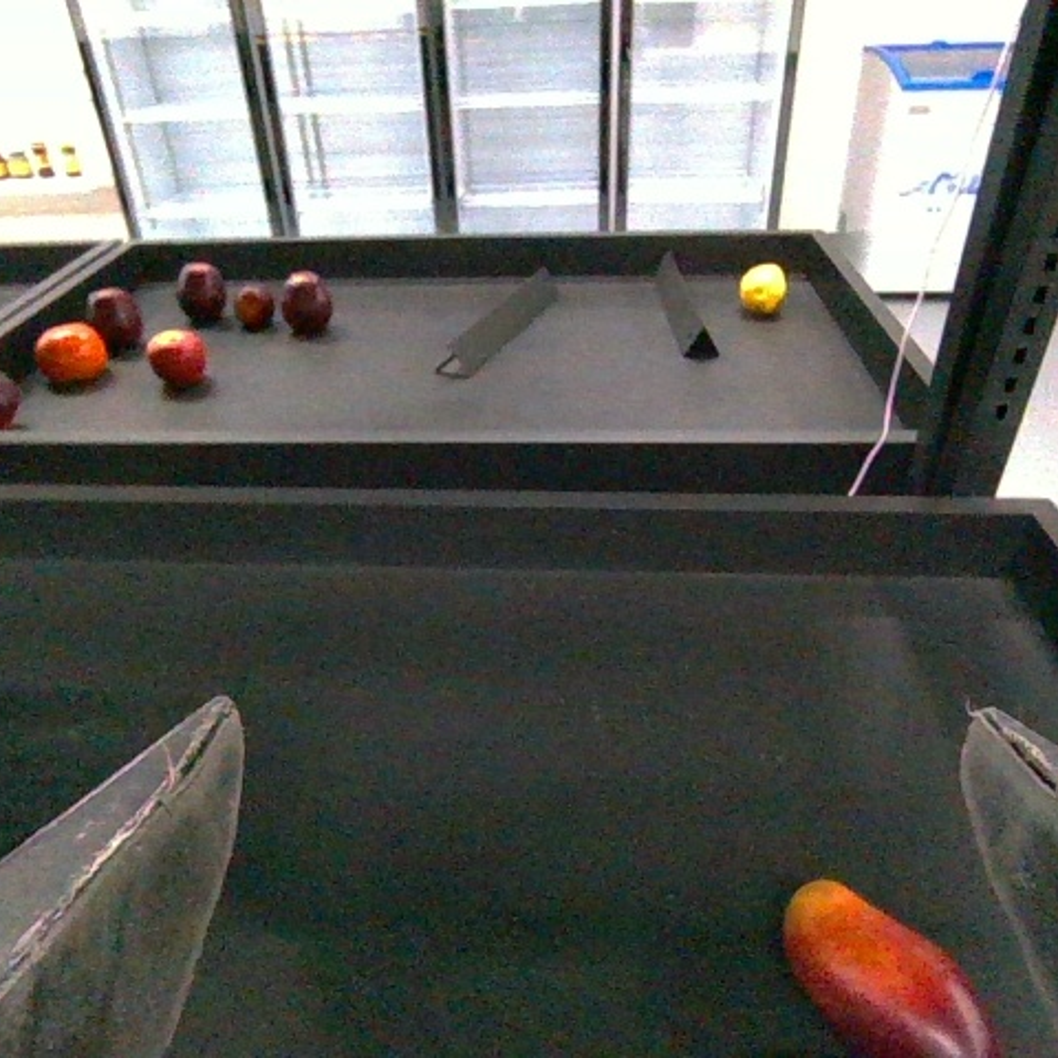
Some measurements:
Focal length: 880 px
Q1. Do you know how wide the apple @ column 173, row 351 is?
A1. About 7.3 cm.

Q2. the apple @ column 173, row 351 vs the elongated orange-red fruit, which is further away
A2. The apple.

